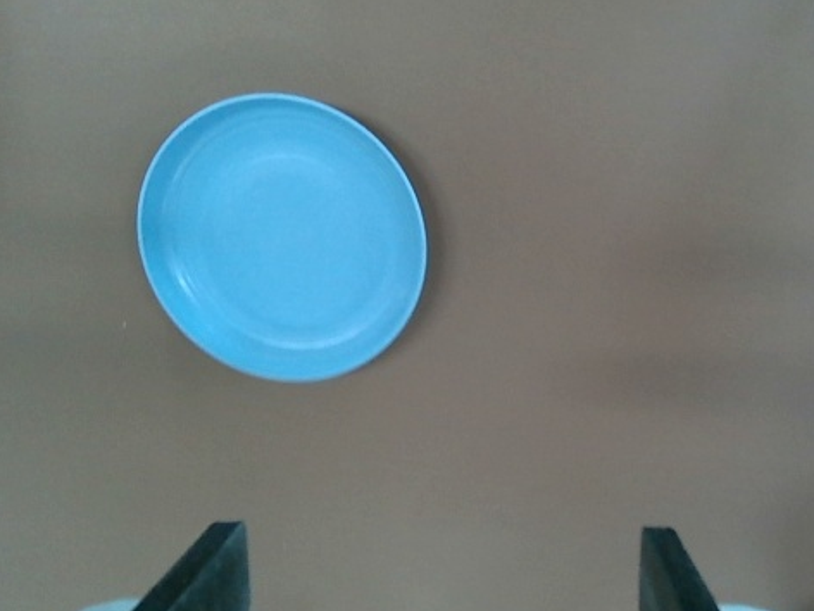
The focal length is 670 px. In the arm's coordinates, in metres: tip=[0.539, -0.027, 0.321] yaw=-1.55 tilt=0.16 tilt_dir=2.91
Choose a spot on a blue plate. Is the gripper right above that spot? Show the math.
Blue plate: pixel (280, 223)
Spot straight below the gripper: (492, 261)
Gap right in the image ~ -0.150 m
Gap up in the image ~ 0.028 m
Image right, in the arm's axes = (cos(yaw), sin(yaw)) = (cos(-1.55), sin(-1.55)) = (0.021, -1.000)
Image up, in the arm's axes = (-sin(yaw), cos(yaw)) = (1.000, 0.021)
Move = gap right * image right + gap up * image up = -0.150 * (0.021, -1.000) + 0.028 * (1.000, 0.021) = (0.025, 0.151) m
Target = tip + move = (0.539, -0.027) + (0.025, 0.151) = (0.564, 0.124) m
Length of the move = sqrt(0.025**2 + 0.151**2) = 0.153 m
Lined up (within 0.02 m)? 0.153 >= 0.02, so no
